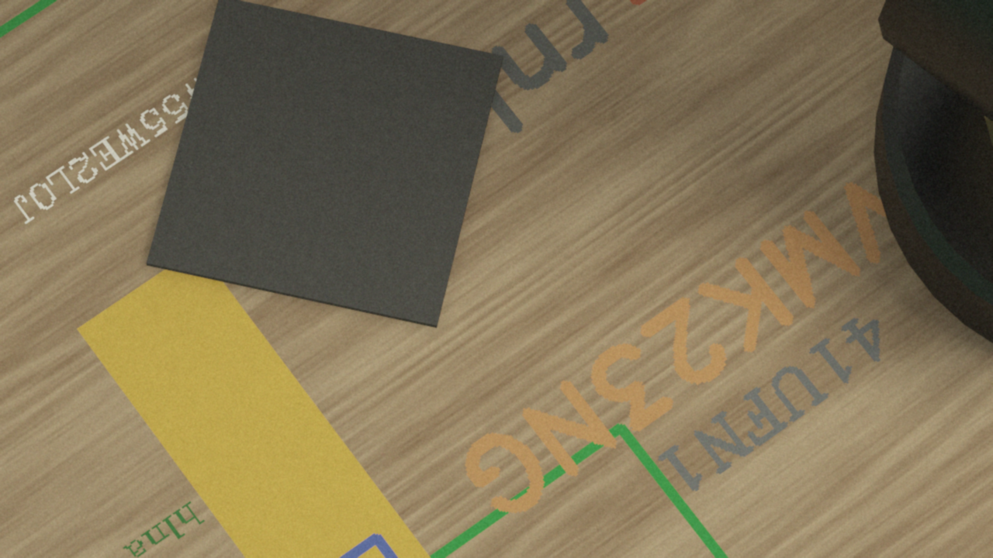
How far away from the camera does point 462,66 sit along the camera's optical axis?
3.825 ft

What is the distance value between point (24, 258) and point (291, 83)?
0.307ft

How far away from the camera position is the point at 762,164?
1.16 m

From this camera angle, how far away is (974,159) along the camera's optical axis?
1.12 meters

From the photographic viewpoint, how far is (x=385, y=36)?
3.835ft

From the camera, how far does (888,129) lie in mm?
1127

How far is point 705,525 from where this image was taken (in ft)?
3.68

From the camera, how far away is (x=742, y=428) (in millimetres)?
1131

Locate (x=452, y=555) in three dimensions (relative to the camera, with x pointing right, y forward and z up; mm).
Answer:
(-12, 1119, -78)

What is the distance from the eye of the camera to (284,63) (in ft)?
3.83

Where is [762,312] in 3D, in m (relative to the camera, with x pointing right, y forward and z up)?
(0.076, 1.142, -0.010)

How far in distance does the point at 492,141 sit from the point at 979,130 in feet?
0.47

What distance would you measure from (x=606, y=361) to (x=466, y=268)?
4.9 centimetres

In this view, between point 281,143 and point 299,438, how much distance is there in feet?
0.29

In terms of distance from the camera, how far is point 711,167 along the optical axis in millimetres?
1157

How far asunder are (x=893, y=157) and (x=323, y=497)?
0.19m

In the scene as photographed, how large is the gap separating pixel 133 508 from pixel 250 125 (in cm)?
12.0

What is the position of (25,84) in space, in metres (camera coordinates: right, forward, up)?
(-0.138, 1.166, 0.057)
